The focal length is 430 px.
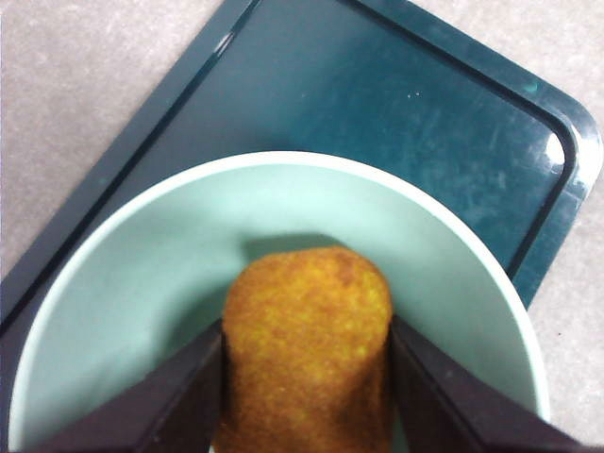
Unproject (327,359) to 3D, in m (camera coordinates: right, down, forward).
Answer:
(0.004, 0.031, 0.102)

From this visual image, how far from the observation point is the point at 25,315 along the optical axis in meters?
0.15

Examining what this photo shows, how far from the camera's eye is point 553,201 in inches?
6.55

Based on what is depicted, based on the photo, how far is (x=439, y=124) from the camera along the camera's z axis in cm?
17.4

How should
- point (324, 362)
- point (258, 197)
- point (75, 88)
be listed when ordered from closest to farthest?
point (324, 362)
point (258, 197)
point (75, 88)

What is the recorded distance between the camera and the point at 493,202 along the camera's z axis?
0.550 feet

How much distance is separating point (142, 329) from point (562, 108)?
0.582 feet

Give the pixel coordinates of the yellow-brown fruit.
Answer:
[307, 344]

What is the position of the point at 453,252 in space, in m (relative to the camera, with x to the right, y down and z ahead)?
(0.037, 0.007, 0.111)

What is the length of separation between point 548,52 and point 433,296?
13.2 cm

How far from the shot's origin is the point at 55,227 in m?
0.16

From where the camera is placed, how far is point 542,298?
0.16 meters

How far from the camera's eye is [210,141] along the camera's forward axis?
0.562 ft

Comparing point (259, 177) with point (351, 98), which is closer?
point (259, 177)

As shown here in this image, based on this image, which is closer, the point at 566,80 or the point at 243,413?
the point at 243,413

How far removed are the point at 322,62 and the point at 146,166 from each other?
0.08 meters

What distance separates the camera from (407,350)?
10.1cm

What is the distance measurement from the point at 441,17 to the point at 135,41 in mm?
132
